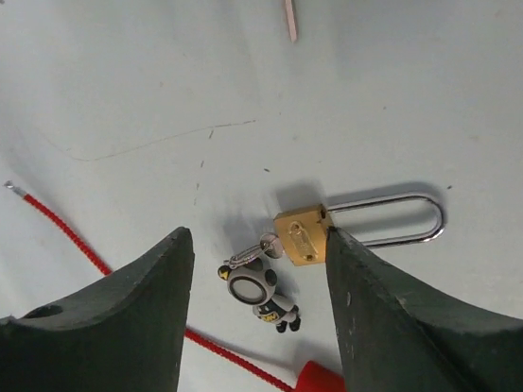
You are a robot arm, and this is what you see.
- Does the padlock at <304, 224> lie on the left-hand or right-hand side of the gripper?
- Right, I think.
- Could you tell me how far to the left or right the panda charm at <251, 279> is from the fingers?
- Looks like 0.5 cm left.
- In the approach direction, what's the distance between the fingertips and the panda charm at <251, 279>?
- The panda charm at <251, 279>: 2.1 cm.
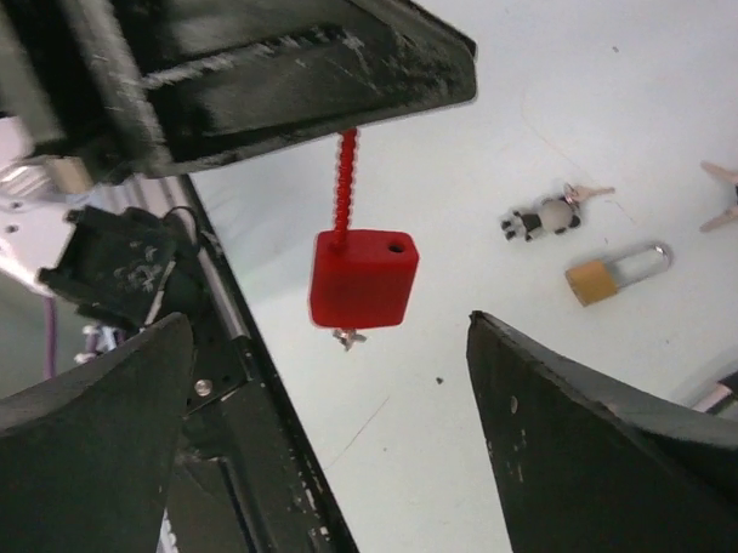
- Does the panda-charm key at <554, 216> lie on the left-hand or right-hand side of the gripper?
- Right, I think.
- In the approach direction, what's the distance between the fingertips and the panda-charm key at <554, 216>?
- The panda-charm key at <554, 216>: 20.9 cm.
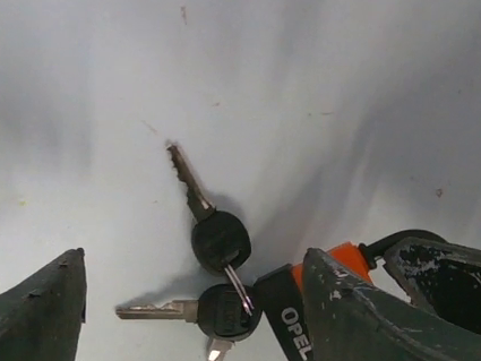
- In the approach direction, what's the distance between the fingertips and the key at <221, 235>?
- The key at <221, 235>: 2.7 cm.
